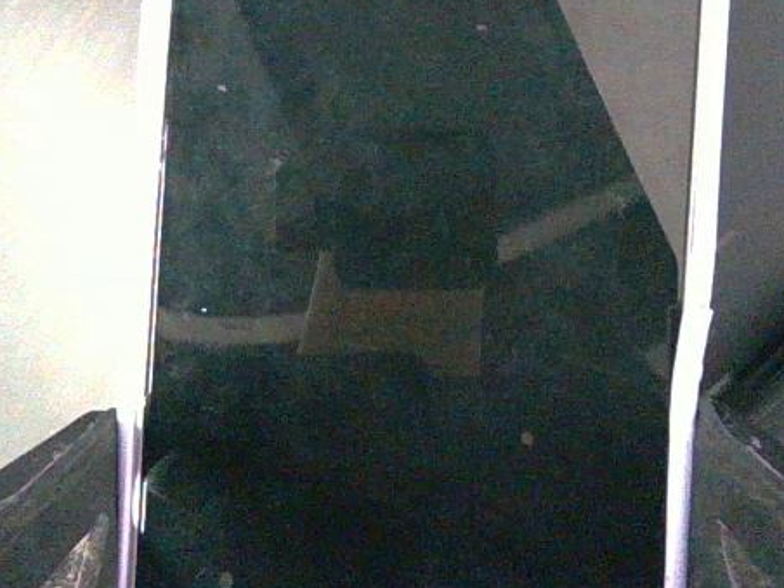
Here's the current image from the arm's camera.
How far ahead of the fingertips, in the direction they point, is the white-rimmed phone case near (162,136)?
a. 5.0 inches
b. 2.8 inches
b
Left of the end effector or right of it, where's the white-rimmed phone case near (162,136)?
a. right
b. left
b
